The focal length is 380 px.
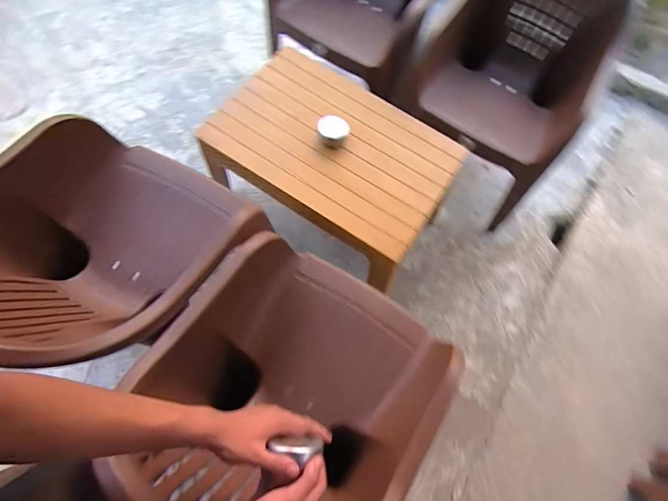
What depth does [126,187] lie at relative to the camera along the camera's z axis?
1102mm

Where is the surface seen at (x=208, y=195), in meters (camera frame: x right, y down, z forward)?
(-0.351, -0.156, 1.118)

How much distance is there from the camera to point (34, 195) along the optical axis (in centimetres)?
101.3

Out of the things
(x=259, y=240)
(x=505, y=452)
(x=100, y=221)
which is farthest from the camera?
(x=505, y=452)

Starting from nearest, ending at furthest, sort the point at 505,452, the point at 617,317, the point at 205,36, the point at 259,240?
the point at 259,240
the point at 505,452
the point at 617,317
the point at 205,36

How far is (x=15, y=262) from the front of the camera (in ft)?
3.117

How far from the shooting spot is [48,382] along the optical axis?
0.398 m

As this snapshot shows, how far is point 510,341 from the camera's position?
1346mm

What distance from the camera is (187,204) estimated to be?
111.6 centimetres

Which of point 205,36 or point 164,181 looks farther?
point 205,36

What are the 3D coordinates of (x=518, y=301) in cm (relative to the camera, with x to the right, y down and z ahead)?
(71.4, 19.6, 139.8)

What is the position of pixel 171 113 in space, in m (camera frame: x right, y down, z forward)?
(-0.677, -0.578, 1.680)

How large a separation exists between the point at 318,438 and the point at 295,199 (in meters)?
0.680

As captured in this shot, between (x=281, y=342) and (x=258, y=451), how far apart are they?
457 mm

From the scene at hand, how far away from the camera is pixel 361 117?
46.90 inches

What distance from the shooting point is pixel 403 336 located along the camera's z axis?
94.8 centimetres

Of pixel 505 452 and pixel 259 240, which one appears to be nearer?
pixel 259 240

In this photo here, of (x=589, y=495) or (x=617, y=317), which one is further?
(x=617, y=317)

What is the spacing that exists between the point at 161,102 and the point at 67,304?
1.068 metres

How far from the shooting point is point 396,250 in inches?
40.64

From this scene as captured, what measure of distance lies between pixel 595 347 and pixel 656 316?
0.288 metres

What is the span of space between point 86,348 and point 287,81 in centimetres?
90.9

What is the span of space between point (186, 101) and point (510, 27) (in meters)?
1.312
